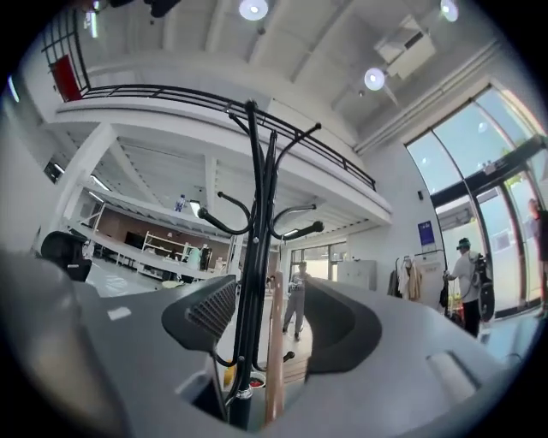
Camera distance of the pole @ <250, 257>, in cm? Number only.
25.7
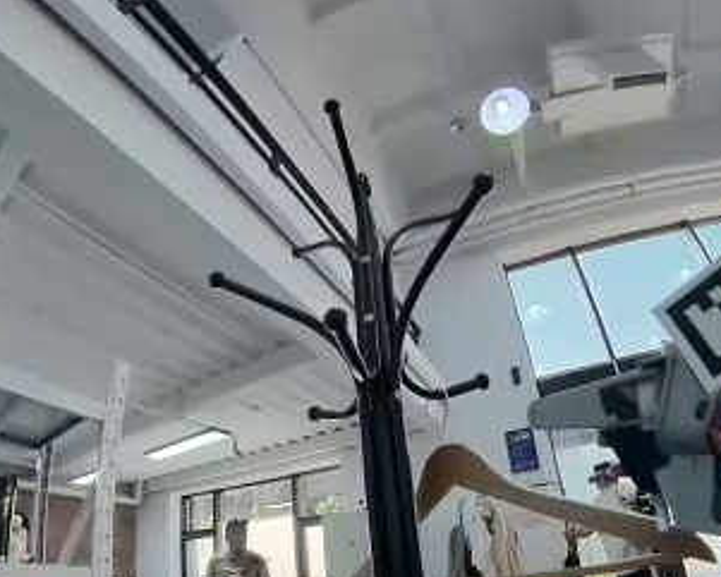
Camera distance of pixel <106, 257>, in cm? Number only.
172.5
